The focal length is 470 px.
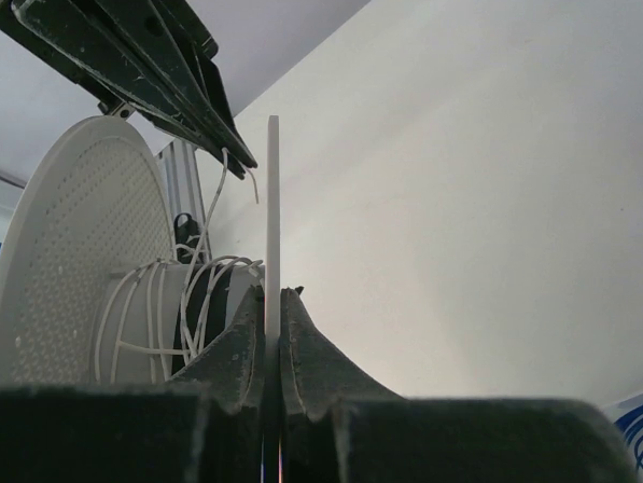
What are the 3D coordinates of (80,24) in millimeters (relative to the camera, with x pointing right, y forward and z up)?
(-107, 196, 96)

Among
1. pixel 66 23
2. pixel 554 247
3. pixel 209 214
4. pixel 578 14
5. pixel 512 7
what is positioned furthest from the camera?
pixel 209 214

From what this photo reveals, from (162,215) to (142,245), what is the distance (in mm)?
24

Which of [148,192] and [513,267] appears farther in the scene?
[513,267]

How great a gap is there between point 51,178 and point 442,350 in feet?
1.18

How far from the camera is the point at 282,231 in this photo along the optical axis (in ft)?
1.91

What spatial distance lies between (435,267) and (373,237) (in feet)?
0.26

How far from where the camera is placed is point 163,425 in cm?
3.1

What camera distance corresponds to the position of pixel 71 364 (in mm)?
136

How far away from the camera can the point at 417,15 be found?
59.8 centimetres

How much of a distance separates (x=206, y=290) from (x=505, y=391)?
292mm

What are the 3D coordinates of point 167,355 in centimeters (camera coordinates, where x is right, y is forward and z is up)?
(-5.6, 16.3, -4.1)

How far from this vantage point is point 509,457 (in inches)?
1.26

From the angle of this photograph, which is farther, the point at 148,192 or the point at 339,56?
the point at 339,56

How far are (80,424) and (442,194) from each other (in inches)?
18.51

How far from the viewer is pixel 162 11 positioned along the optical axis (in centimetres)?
22.4

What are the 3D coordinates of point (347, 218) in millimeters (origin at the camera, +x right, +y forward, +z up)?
(28, 532, 26)

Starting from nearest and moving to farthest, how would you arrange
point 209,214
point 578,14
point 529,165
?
1. point 529,165
2. point 578,14
3. point 209,214

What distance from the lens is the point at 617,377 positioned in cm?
34.0

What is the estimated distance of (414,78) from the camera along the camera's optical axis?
561mm

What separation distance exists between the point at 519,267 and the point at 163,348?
0.33 metres

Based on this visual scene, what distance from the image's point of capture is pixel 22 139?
72.3 centimetres

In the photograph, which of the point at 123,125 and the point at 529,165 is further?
the point at 529,165
